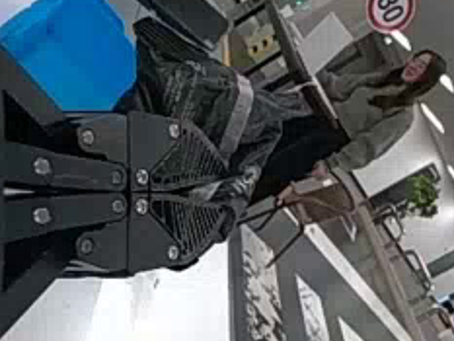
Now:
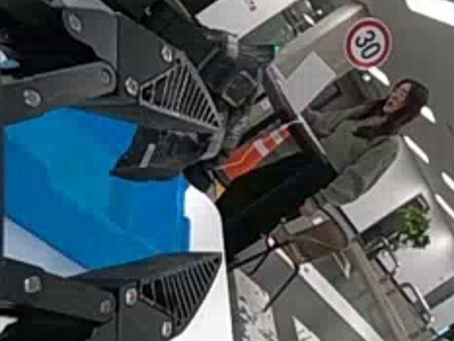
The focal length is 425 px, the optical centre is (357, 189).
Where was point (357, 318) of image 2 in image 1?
[359, 281]
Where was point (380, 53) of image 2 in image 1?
[403, 17]
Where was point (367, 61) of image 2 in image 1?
[389, 24]
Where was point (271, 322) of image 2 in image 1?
[274, 278]
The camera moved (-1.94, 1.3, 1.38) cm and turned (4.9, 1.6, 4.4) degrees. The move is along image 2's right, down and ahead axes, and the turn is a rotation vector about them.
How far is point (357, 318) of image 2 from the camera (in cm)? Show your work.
Same point in image 1: (359, 281)
Lens distortion: small
With the camera's turn undone = (359, 281) rotated by (-4.9, -1.6, -4.4) degrees = (356, 320)
Disparity in y = 320 - 318 = 2 px, too small to triangulate
Depth ≈ 538.5 cm
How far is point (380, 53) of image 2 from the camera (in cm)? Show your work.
Same point in image 1: (403, 17)
Lens distortion: small
With the camera's turn undone = (403, 17) rotated by (-4.9, -1.6, -4.4) degrees = (378, 56)
Disparity in y = 56 - 53 = 3 px, too small to triangulate
Depth ≈ 367.4 cm
